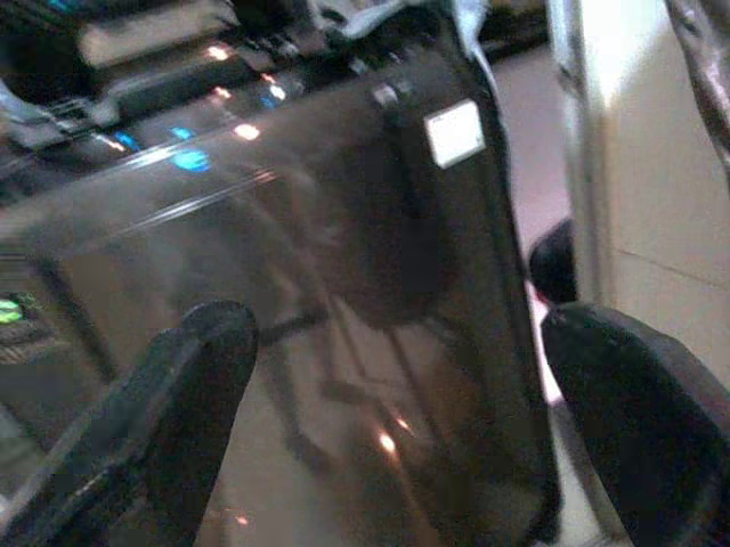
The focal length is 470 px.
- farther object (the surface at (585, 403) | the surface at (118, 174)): The surface at (118, 174)
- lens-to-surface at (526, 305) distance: 59 cm
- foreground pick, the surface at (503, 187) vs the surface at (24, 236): The surface at (24, 236)
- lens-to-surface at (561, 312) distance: 10 cm
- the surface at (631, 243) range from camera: 50 cm
